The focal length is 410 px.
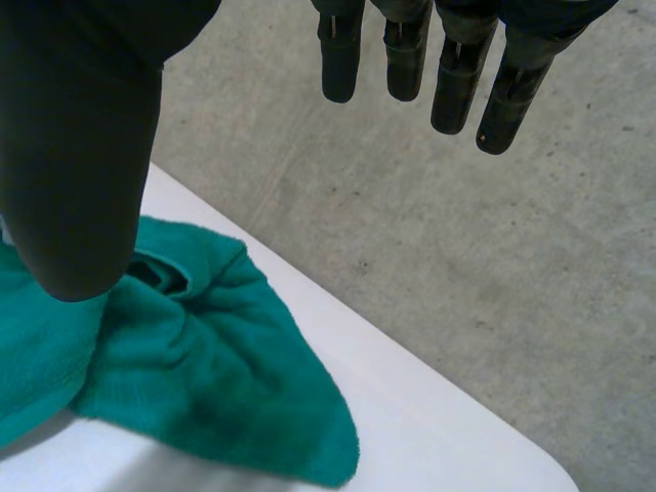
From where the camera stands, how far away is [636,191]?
1.781 ft

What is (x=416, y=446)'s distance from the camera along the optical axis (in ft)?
1.582

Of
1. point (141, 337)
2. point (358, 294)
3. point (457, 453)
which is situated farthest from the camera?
point (358, 294)

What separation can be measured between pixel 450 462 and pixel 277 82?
0.611 m

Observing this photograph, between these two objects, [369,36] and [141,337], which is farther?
[369,36]

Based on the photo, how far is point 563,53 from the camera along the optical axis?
1.778 ft

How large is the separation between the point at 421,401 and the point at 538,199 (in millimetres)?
335

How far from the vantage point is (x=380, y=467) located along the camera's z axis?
42.9cm

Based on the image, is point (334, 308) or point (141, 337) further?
point (334, 308)

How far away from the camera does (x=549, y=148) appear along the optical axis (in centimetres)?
56.6

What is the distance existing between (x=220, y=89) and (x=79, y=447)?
590 millimetres

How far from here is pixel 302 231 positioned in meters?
0.697

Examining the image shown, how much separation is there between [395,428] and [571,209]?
0.389m

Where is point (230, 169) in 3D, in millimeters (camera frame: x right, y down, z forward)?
(-168, -130, 721)

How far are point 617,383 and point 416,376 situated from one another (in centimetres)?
29.0

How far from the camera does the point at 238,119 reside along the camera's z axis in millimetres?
703

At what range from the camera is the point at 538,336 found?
1.995 ft

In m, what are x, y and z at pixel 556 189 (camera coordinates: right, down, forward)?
(0.330, -0.076, 0.571)

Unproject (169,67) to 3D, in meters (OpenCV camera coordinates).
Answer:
(-0.281, -0.318, 0.727)

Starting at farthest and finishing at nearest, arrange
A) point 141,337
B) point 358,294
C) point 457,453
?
point 358,294 > point 457,453 > point 141,337

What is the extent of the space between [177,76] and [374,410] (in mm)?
646

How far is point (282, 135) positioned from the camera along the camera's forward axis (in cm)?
68.3
